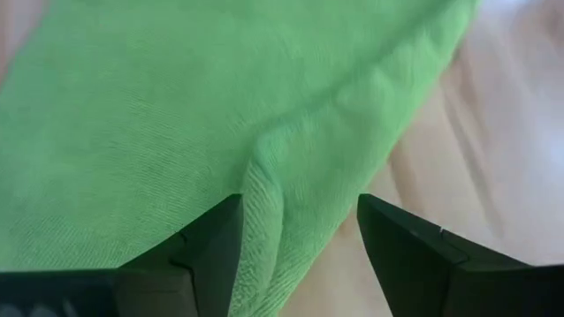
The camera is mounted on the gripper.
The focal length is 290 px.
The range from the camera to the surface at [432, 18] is 6.9 inches.
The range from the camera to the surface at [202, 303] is 2.5 inches.
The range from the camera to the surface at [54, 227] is 6.3 inches.
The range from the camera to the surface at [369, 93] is 6.4 inches.
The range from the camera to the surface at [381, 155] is 6.2 inches.
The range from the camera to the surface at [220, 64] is 7.1 inches.
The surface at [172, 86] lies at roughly 7.0 inches from the camera.
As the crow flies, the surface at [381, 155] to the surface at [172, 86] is 5.2 inches.
